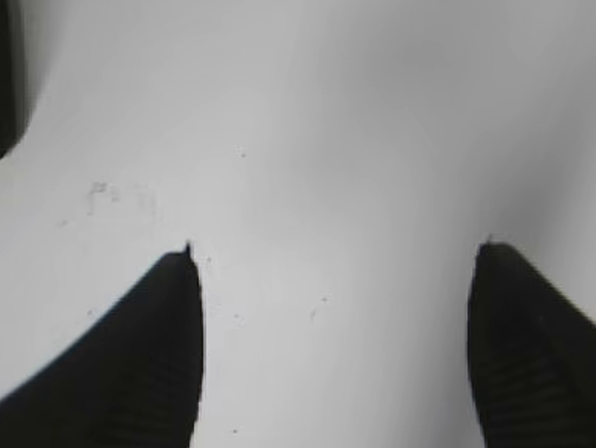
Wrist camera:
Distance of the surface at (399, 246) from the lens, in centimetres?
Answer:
Approximately 35 centimetres
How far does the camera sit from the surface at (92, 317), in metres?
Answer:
Approximately 0.36 metres
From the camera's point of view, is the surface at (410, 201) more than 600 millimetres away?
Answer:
No
